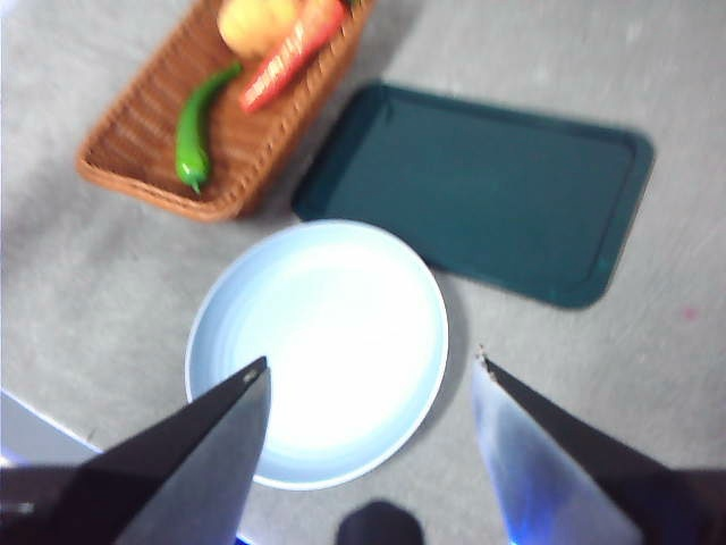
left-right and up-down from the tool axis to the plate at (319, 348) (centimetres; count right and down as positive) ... -4.1, 12.4
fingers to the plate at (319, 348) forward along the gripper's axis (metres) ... 0.237
